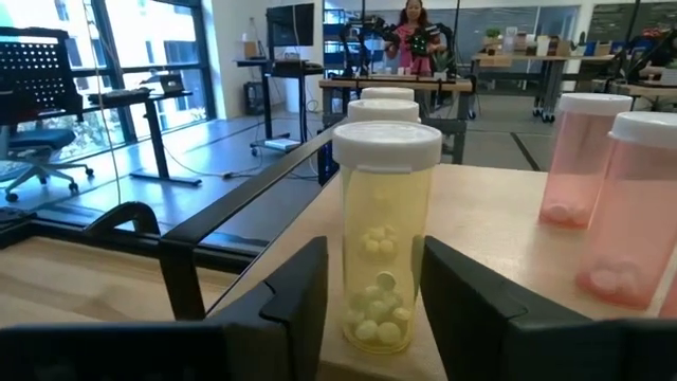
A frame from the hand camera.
Measured from the fingertips, the white cap is 4.2 centimeters away.
